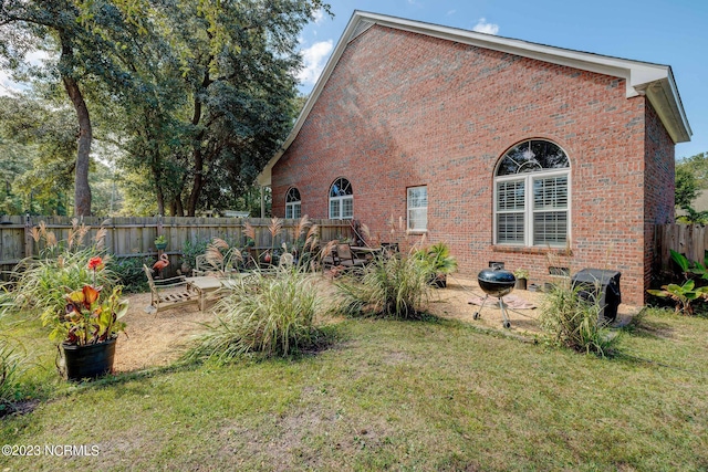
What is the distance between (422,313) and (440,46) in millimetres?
7857

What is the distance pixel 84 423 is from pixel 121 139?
1715 cm

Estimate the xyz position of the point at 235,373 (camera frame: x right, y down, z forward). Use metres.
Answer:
(-1.20, 1.39, 3.15)

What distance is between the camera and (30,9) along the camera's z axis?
9047 millimetres

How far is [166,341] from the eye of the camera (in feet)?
13.7

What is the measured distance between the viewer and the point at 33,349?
359 cm

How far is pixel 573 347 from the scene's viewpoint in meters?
3.79

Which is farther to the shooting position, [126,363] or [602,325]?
[602,325]

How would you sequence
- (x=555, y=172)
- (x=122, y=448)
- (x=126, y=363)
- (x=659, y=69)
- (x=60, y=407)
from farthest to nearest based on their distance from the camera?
(x=555, y=172)
(x=659, y=69)
(x=126, y=363)
(x=60, y=407)
(x=122, y=448)

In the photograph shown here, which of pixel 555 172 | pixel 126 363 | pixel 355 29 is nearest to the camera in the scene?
pixel 126 363

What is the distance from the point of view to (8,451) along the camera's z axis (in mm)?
2053

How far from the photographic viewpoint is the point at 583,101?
6414 mm

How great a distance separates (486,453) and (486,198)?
6874 millimetres

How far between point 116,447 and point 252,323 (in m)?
1.66

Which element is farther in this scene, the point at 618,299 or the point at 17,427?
the point at 618,299

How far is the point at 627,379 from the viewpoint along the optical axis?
3.05m

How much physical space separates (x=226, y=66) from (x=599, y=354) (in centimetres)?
1720

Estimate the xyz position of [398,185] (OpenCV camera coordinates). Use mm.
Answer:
(1459, -1657, 10156)

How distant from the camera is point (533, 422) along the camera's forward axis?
7.80 feet

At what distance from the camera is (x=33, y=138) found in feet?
44.5

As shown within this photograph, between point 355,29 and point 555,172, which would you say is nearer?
point 555,172

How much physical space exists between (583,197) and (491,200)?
6.27ft

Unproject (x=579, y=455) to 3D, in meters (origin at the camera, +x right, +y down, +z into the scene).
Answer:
(1.47, 1.44, 2.03)
